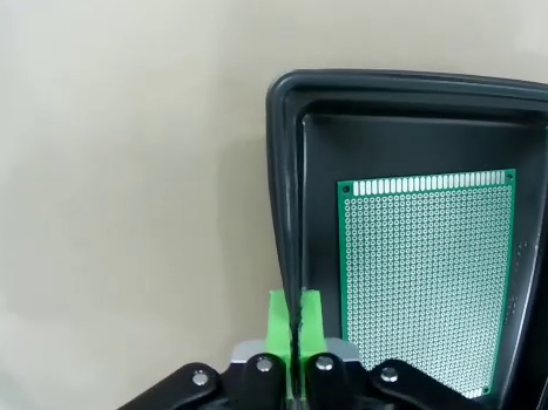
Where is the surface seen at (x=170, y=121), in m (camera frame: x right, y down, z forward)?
(-0.040, -0.032, 0.157)

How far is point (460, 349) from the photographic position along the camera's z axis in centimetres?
17.3

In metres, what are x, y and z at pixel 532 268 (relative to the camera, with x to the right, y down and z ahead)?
(0.115, 0.030, 0.164)

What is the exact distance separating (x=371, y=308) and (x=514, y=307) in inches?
2.78

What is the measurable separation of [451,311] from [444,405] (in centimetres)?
9.1

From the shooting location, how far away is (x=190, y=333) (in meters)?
0.176

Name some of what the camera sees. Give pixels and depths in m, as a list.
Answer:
- BCB (427, 277): 0.163 m

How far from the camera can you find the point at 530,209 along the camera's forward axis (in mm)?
158

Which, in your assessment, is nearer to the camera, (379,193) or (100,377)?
(379,193)

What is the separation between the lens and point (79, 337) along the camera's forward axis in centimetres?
17.5

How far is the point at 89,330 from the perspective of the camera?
17.4cm

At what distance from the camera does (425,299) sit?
0.165 metres

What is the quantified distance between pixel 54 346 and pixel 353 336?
138 millimetres

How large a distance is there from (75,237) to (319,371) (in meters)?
0.117

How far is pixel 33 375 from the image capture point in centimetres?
17.9

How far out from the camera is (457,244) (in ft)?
0.526

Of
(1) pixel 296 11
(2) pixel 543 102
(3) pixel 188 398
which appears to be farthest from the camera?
(1) pixel 296 11
